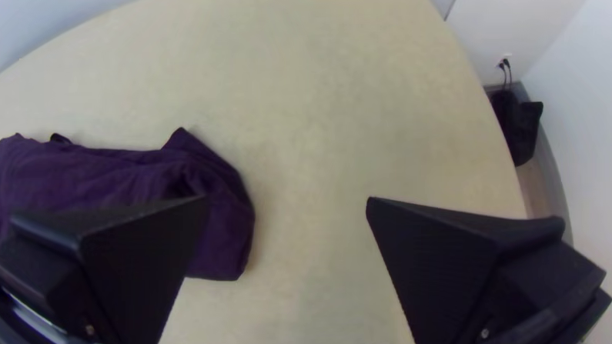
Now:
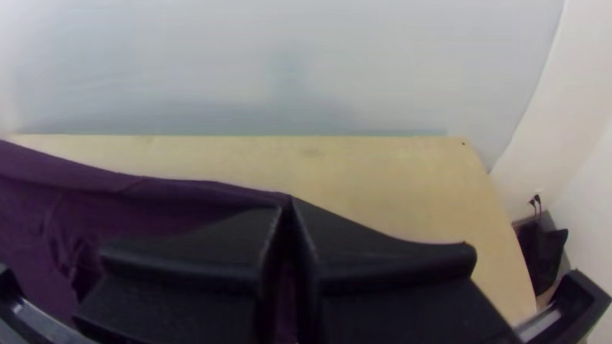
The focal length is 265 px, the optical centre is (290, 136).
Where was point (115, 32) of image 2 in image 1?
out of view
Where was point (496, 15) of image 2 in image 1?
out of view
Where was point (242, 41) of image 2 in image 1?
out of view
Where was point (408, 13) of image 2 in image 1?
out of view
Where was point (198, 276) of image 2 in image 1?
on the gripper
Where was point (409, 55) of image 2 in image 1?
out of view
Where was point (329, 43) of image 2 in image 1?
out of view
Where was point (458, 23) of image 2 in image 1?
out of view
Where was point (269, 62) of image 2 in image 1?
out of view
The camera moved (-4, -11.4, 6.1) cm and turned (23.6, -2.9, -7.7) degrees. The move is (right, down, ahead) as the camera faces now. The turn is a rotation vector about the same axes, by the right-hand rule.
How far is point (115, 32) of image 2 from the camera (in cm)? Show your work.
Same point in image 1: out of view, so can't triangulate
Estimated depth ≈ 34.3 cm
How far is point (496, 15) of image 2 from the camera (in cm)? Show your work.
Same point in image 1: out of view, so can't triangulate
Estimated depth ≈ 34.7 cm
